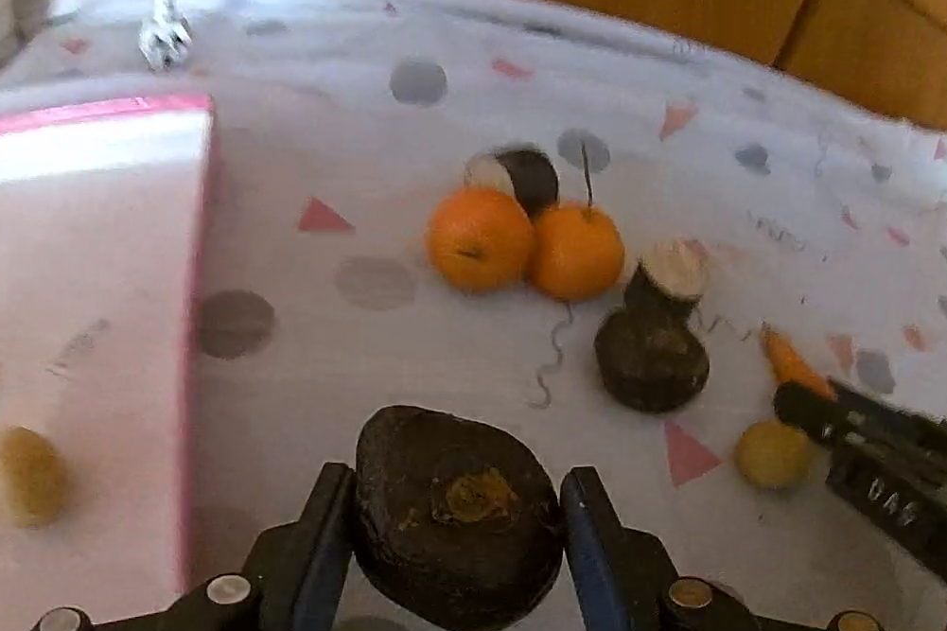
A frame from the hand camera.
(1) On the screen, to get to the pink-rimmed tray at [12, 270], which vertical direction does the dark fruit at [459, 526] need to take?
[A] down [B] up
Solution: B
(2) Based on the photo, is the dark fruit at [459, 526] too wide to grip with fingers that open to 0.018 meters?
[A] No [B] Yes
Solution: B
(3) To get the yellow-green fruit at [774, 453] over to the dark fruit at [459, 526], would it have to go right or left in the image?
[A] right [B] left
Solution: B
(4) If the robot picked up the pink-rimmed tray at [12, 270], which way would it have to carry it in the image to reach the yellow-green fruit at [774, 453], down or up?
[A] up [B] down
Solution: B
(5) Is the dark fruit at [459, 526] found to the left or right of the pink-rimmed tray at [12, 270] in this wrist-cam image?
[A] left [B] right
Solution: B
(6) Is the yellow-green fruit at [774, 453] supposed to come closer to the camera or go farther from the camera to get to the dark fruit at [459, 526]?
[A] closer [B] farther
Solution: A
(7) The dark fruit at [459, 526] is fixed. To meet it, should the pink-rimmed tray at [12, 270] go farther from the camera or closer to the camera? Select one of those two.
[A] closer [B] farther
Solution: A
